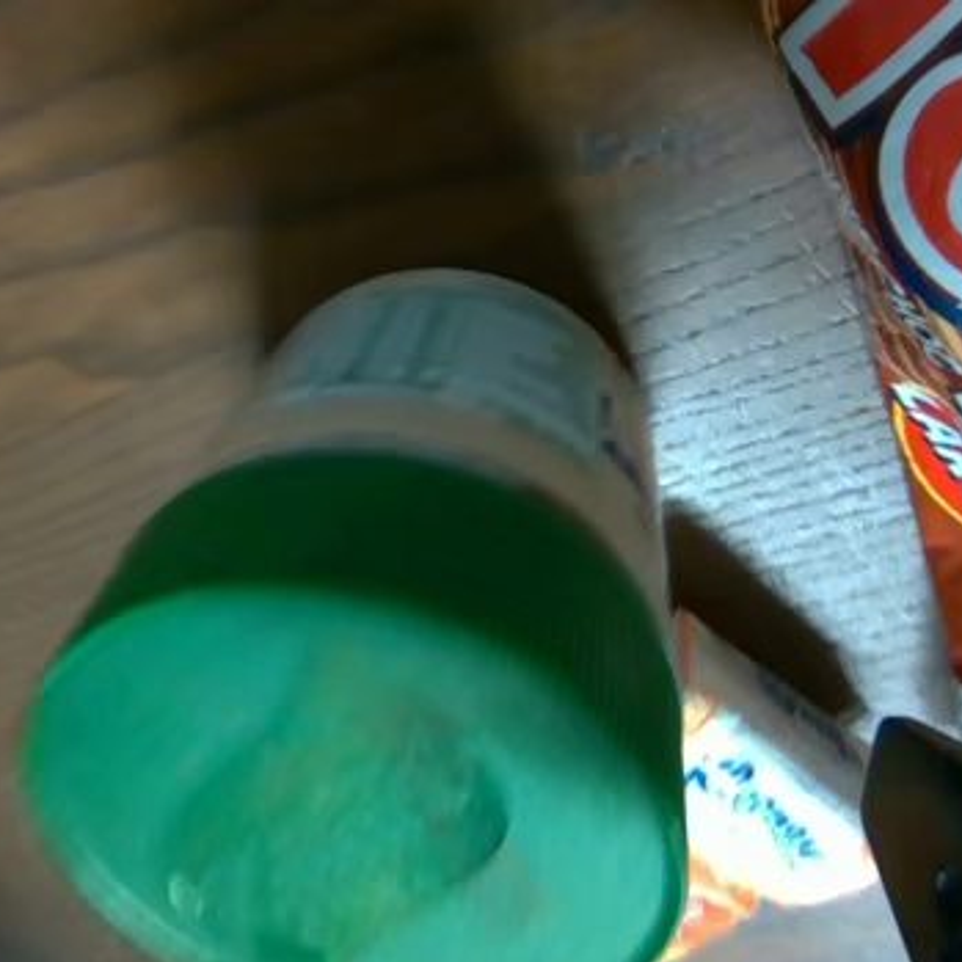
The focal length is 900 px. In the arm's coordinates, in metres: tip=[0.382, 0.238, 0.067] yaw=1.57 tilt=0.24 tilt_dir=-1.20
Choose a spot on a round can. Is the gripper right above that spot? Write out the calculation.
Round can: pixel (351, 753)
Spot straight below the gripper: (386, 820)
Offset right in the image ≈ -0.001 m
Offset up in the image ≈ 0.018 m
Image right, in the arm's axes = (cos(yaw), sin(yaw)) = (cos(1.57), sin(1.57)) = (0.001, 1.000)
Image up, in the arm's axes = (-sin(yaw), cos(yaw)) = (-1.000, 0.001)
Move = offset right · image right + offset up · image up = -0.001 · (0.001, 1.000) + 0.018 · (-1.000, 0.001) = (-0.018, -0.001) m
Target = tip + move = (0.382, 0.238) + (-0.018, -0.001) = (0.364, 0.237) m
Distance to move = √((-0.018)² + (-0.001)²) = 0.018 m
Lined up (within 0.02 m)? 0.018 < 0.02, so yes
